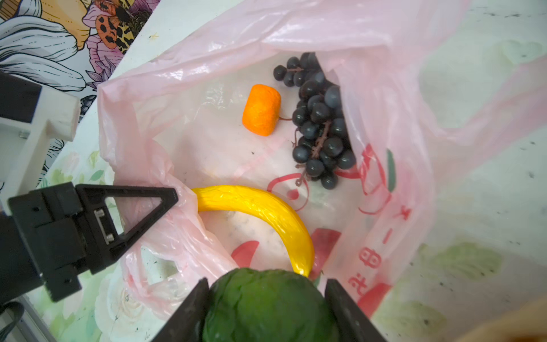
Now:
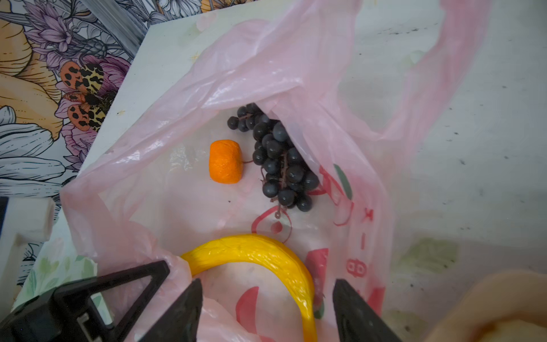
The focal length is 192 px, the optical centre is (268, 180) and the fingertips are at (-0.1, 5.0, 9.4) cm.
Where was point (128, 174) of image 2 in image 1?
[165, 92]
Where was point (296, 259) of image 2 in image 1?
[305, 230]
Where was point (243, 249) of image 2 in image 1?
[256, 203]
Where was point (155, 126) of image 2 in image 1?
[206, 48]
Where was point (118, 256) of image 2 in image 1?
[134, 171]
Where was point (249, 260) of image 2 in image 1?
[259, 216]
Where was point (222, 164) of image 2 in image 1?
[260, 111]
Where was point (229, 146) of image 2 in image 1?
[271, 95]
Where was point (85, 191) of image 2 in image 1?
[121, 95]
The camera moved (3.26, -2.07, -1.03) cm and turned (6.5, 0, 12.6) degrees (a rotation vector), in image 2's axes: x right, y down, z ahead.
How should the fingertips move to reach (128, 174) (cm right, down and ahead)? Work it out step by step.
Same point in image 1: (165, 92)
Lens distortion: small, but non-square pixels can throw off triangulation
Depth ~ 18.2 cm
Right of the camera = (x - centre x) * depth / focal length = (128 - 268) * 18.2 / 192 = -13.3 cm
Down from the camera = (y - centre y) * depth / focal length = (174 - 180) * 18.2 / 192 = -0.6 cm
From the fingertips = (right, down, depth) - fingertips = (-13.3, -0.6, 18.2) - (-0.1, 5.0, 9.4) = (-13.2, -5.6, 8.8) cm
Between the fingers? no
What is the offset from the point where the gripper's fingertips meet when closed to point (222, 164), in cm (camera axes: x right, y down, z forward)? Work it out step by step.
Same point in image 1: (260, 111)
Lens distortion: small
With the camera's turn undone = (260, 111) rotated by (-6.5, 0, -12.6) degrees = (248, 138)
Shift in x = 248 - 222 = 26 px
Pixels from centre = 248 - 268 = -20 px
Depth = (focal length * move right - pixels from centre * move ahead) / shift = (192 * 3.26 - (-20) * (-1.03)) / 26 = (625.92 - 20.6) / 26 = 605.32 / 26 = 23.3 cm
Right of the camera = (x - centre x) * depth / focal length = (222 - 268) * 23.3 / 192 = -5.6 cm
Down from the camera = (y - centre y) * depth / focal length = (164 - 180) * 23.3 / 192 = -1.9 cm
From the fingertips = (right, down, depth) - fingertips = (-5.6, -1.9, 23.3) - (-0.1, 5.0, 9.4) = (-5.5, -6.9, 13.9) cm
Between the fingers? no
